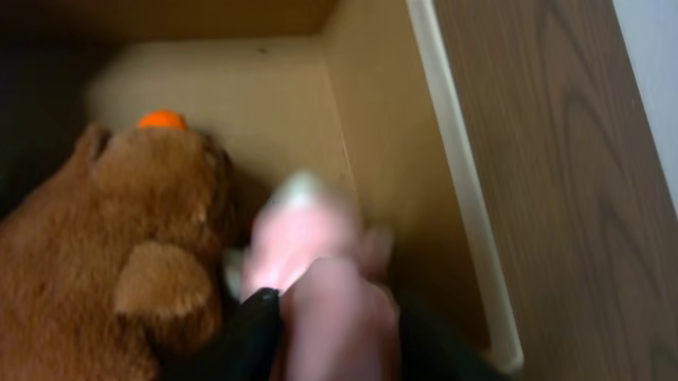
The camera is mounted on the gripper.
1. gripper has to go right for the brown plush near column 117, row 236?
No
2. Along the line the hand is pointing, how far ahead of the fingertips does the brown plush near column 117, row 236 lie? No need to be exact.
I'd say 2 centimeters.
